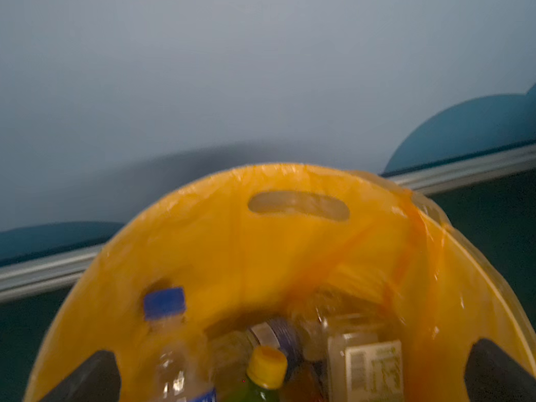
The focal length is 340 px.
How far are the gripper fingertips from the blue-capped bottle near (175, 362)? Use centimeters. Use a full sentence. -> The distance from the fingertips to the blue-capped bottle near (175, 362) is 20.0 cm.
